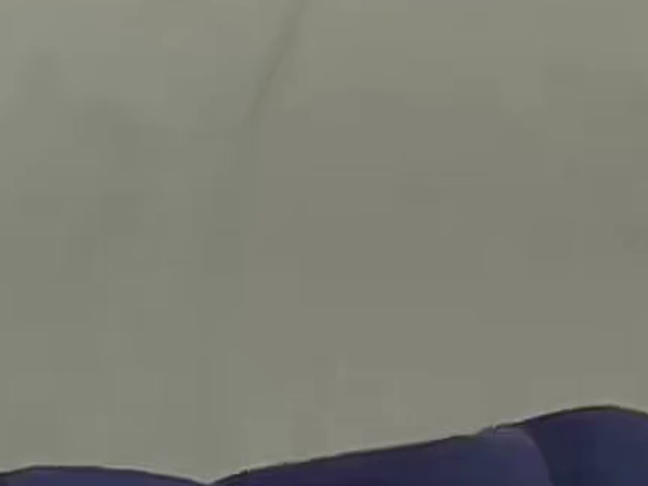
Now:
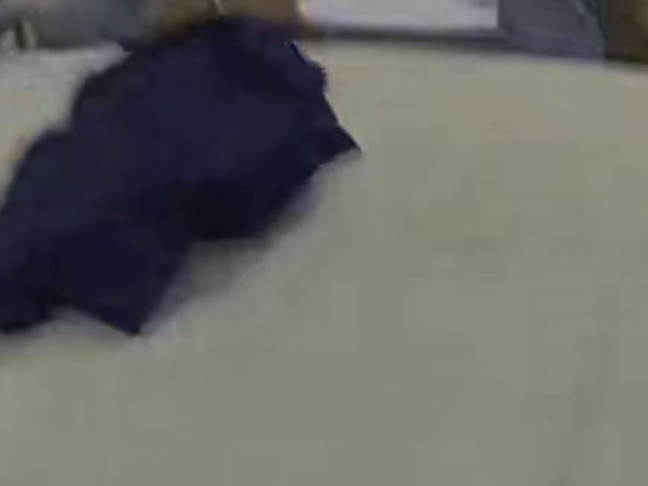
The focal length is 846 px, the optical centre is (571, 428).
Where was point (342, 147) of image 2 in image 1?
out of view
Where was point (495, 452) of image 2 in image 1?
out of view
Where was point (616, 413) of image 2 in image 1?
out of view
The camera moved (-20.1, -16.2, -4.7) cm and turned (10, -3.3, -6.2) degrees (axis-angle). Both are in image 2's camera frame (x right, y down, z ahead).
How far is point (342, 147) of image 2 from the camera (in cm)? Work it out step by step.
Same point in image 1: out of view, so can't triangulate
Depth ~ 57.6 cm
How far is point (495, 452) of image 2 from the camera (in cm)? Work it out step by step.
Same point in image 1: out of view, so can't triangulate
Depth ~ 40.5 cm
